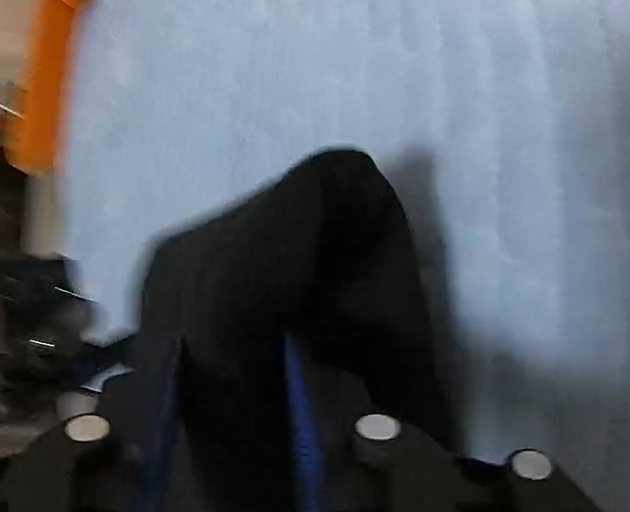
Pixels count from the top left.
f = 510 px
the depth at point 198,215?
14.7 in, roughly.
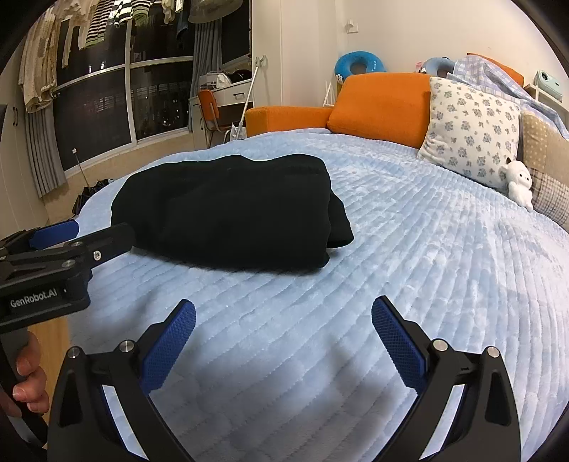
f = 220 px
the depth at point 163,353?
2.6 in, roughly.
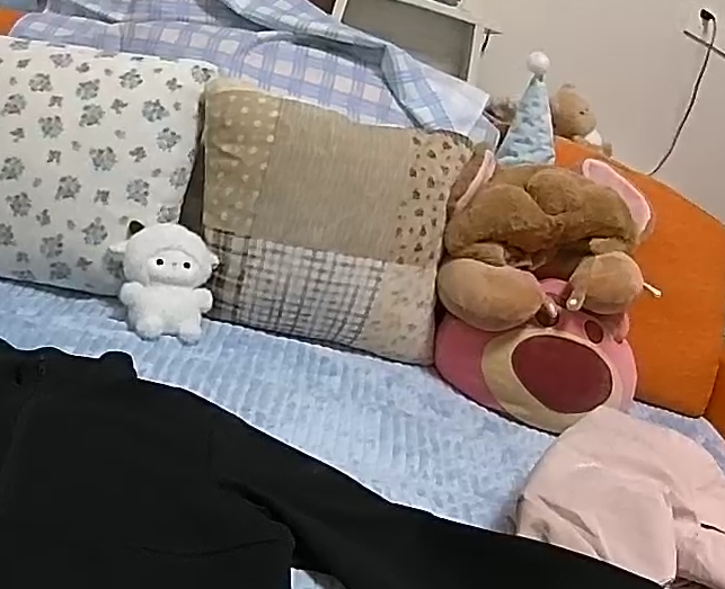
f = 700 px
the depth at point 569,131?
52.7 in, roughly.
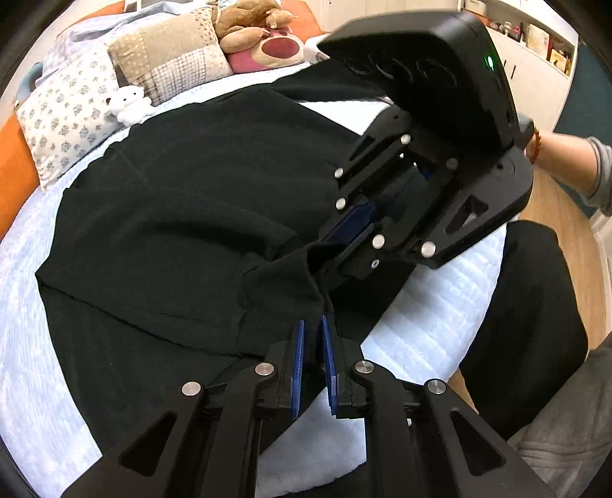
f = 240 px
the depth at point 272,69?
26.9 in, roughly.
